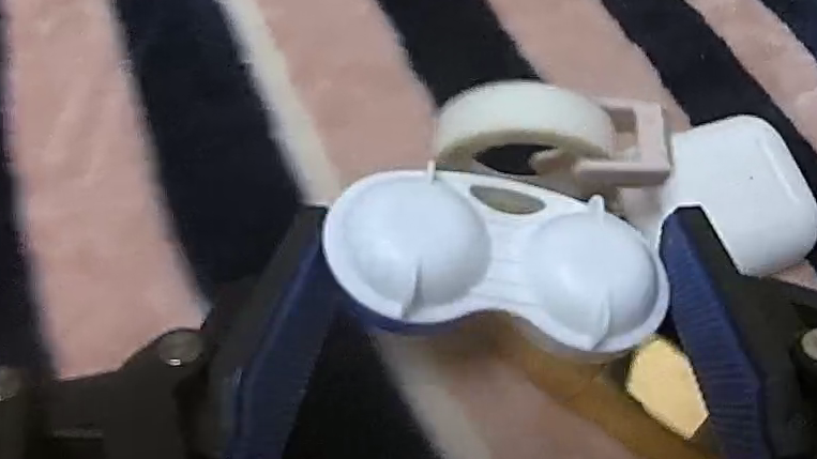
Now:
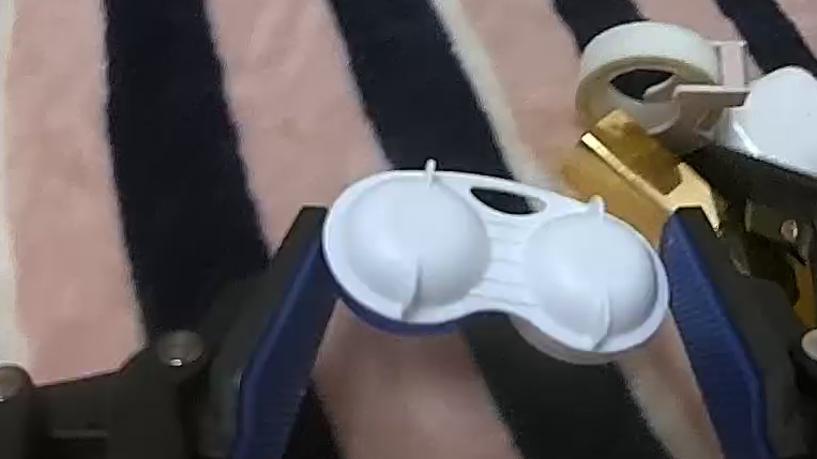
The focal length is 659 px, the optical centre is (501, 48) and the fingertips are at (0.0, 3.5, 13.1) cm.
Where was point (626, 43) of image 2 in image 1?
[490, 111]
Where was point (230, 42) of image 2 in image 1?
[27, 151]
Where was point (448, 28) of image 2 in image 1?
[269, 106]
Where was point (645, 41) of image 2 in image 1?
[513, 108]
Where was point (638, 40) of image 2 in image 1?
[505, 107]
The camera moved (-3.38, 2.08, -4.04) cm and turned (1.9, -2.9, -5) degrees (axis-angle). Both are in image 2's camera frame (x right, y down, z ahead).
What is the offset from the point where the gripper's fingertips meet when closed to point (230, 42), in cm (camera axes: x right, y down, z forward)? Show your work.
Same point in image 1: (27, 151)
Lens distortion: too large to triangulate
Depth by eye ≈ 17.2 cm
Right of the camera ≈ -7.5 cm
Down from the camera ≈ -0.2 cm
From the fingertips = (right, down, depth) - fingertips = (-7.5, -0.2, 17.2) - (0.0, 3.5, 13.1) = (-7.5, -3.7, 4.1) cm
Would the fingertips close on that exact spot? no
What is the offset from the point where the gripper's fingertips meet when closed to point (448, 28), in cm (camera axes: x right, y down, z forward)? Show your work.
Same point in image 1: (269, 106)
Lens distortion: small
Without the rotation = (269, 106) rotated by (-1.9, 2.9, 5) degrees = (300, 108)
Parallax in x = 300 - 448 = -148 px
Pixels from centre = 300 - 501 = -201 px
Depth = (focal length · move right - pixels from centre · move ahead) / parallax = (659 · (-3.38) - (-201) · (-4.04)) / (-148) = (-2227.42 - 812.04) / (-148) = -3039.46 / (-148) = 20.5 cm
Right of the camera = (x - centre x) · depth / focal length = (448 - 501) · 20.5 / 659 = -1.6 cm
Down from the camera = (y - centre y) · depth / focal length = (28 - 48) · 20.5 / 659 = -0.6 cm
From the fingertips = (right, down, depth) - fingertips = (-1.6, -0.6, 20.5) - (0.0, 3.5, 13.1) = (-1.6, -4.1, 7.4) cm
Would the fingertips close on that exact spot? no
